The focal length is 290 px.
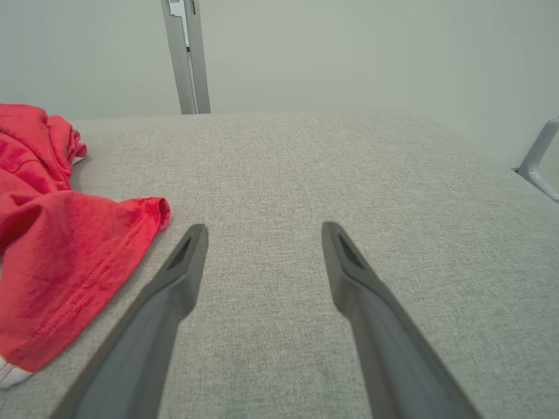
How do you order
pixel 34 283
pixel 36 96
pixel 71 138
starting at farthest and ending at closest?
1. pixel 36 96
2. pixel 71 138
3. pixel 34 283

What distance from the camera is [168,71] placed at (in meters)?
0.648

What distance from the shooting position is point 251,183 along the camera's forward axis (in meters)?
0.274

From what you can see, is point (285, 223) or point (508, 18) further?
point (508, 18)

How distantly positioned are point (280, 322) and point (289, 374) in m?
0.029

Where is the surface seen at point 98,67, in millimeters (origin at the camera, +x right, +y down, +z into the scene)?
(-417, -328, 616)

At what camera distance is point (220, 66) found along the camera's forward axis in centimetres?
66.5

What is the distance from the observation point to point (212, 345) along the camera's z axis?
0.533 ft

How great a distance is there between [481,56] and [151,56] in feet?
2.598

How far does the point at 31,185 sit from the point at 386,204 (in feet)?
0.977

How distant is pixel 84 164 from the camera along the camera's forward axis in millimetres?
285

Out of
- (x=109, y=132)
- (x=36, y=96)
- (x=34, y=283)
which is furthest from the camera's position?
(x=36, y=96)

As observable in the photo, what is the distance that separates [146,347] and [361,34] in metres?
0.772

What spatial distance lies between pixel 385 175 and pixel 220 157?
173 millimetres

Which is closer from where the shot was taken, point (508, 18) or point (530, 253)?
point (530, 253)

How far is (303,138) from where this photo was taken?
1.182ft

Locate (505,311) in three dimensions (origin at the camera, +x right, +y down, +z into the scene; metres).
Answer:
(0.147, 0.066, 0.197)

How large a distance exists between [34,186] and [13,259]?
0.313 feet

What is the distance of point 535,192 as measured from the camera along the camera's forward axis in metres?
0.310

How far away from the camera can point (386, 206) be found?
26.4cm

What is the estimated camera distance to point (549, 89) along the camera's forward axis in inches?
31.41

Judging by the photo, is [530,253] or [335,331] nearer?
[335,331]

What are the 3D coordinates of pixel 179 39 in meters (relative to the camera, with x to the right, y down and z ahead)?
(-0.221, -0.379, 0.614)
